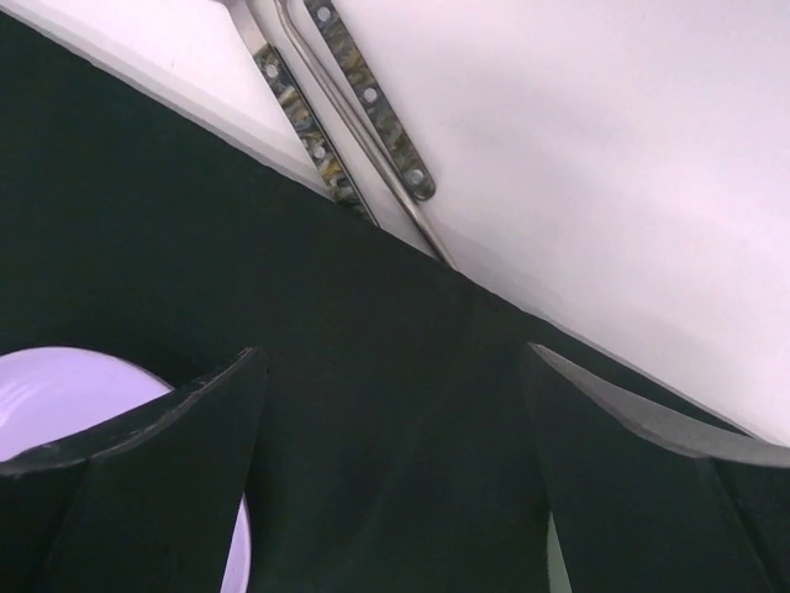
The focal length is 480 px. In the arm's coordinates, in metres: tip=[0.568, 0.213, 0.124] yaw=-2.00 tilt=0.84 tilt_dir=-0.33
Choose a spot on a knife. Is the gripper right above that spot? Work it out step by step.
Knife: pixel (343, 192)
Going straight down, the gripper lands at: (415, 329)
Gap right in the image ≈ -0.035 m
Gap up in the image ≈ 0.070 m
Image right, in the arm's axes = (cos(yaw), sin(yaw)) = (cos(-2.00), sin(-2.00)) = (-0.416, -0.909)
Image up, in the arm's axes = (-sin(yaw), cos(yaw)) = (0.909, -0.416)
Move = gap right × image right + gap up × image up = -0.035 × (-0.416, -0.909) + 0.070 × (0.909, -0.416) = (0.078, 0.003) m
Target = tip + move = (0.568, 0.213) + (0.078, 0.003) = (0.646, 0.216) m
Length of the move = √(0.078² + 0.003²) = 0.078 m
Lined up (within 0.02 m)? 0.078 ≥ 0.02, so no
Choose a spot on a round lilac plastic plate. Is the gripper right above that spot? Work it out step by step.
Round lilac plastic plate: pixel (53, 388)
Going straight down, the gripper lands at: (415, 329)
Gap right in the image ≈ -0.201 m
Gap up in the image ≈ -0.035 m
Image right, in the arm's axes = (cos(yaw), sin(yaw)) = (cos(-2.00), sin(-2.00)) = (-0.416, -0.909)
Image up, in the arm's axes = (-sin(yaw), cos(yaw)) = (0.909, -0.416)
Move = gap right × image right + gap up × image up = -0.201 × (-0.416, -0.909) + (-0.035) × (0.909, -0.416) = (0.052, 0.197) m
Target = tip + move = (0.568, 0.213) + (0.052, 0.197) = (0.620, 0.410) m
Length of the move = √(0.052² + 0.197²) = 0.204 m
Lined up (within 0.02 m)? 0.204 ≥ 0.02, so no
